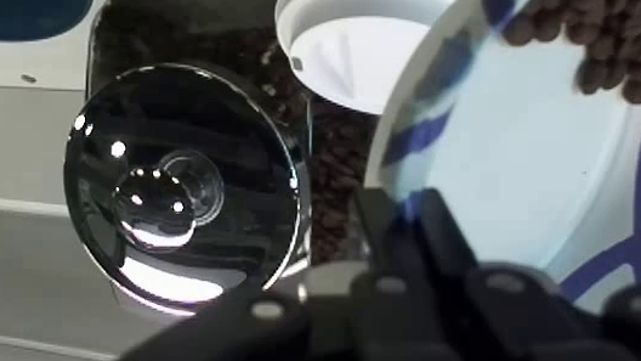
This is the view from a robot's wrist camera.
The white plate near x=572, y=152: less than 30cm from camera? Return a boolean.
True
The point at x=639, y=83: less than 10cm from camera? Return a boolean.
False
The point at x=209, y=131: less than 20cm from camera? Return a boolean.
False
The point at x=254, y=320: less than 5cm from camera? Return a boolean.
False
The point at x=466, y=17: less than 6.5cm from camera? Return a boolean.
False
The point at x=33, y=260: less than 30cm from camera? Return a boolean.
False
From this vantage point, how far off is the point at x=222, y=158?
About 43.6cm
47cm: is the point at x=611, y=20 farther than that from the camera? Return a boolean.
False
